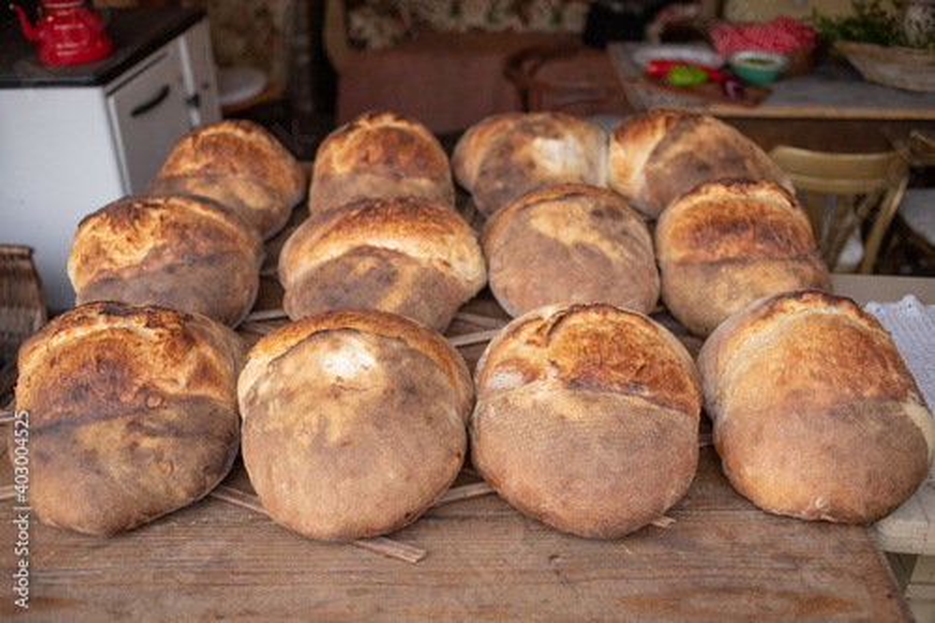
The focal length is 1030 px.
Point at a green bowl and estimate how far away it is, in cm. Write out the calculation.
Pixel: (758, 66)
Opposite edges: (728, 64), (788, 64)
Apparent span = 788 − 728 = 60 px
Actual span ≈ 16.8 cm
Depth = focal length × actual span / apparent span = 1030 × 16.8 / 60 = 288.4 cm
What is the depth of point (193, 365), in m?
1.563
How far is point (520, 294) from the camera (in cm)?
177.1
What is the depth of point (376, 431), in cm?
145.7
